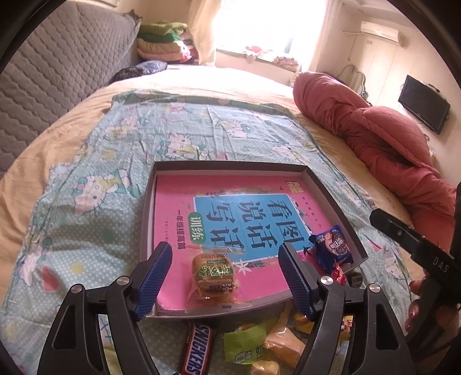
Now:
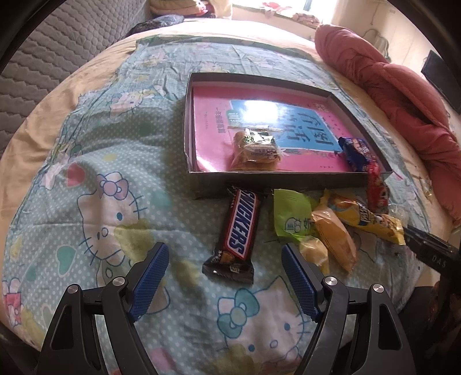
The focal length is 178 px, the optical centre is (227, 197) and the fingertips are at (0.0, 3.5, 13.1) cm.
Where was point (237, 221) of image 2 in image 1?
[192, 354]
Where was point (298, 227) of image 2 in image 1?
[248, 355]
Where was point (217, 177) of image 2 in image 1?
[174, 319]
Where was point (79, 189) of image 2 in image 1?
[55, 296]
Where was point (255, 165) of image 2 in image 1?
[211, 299]
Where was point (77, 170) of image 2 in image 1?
[50, 276]
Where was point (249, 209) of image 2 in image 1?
[203, 343]
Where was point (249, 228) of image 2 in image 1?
[204, 358]
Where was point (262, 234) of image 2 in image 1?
[218, 354]
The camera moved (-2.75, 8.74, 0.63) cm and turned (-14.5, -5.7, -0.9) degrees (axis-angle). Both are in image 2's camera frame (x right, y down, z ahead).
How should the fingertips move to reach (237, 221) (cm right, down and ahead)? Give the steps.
Match in image 1: (192, 354)
Lens distortion: too large to triangulate
Estimated depth ≈ 13.8 cm
Right of the camera = (x − centre x) × depth / focal length = (237 − 227) × 13.8 / 178 = 0.8 cm
Down from the camera = (y − centre y) × depth / focal length = (221 − 197) × 13.8 / 178 = 1.9 cm
From the fingertips = (right, down, depth) − fingertips = (0.8, 1.9, 13.8) − (0.0, 3.5, 13.1) = (0.8, -1.6, 0.7) cm
Between the fingers? maybe
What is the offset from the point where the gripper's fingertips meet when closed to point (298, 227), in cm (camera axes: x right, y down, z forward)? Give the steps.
Match in image 1: (248, 355)
Lens distortion: too large to triangulate
Estimated depth ≈ 13.6 cm
Right of the camera ≈ 5.8 cm
Down from the camera ≈ 2.4 cm
From the fingertips = (right, down, depth) − fingertips = (5.8, 2.4, 13.6) − (0.0, 3.5, 13.1) = (5.8, -1.1, 0.5) cm
Between the fingers? no
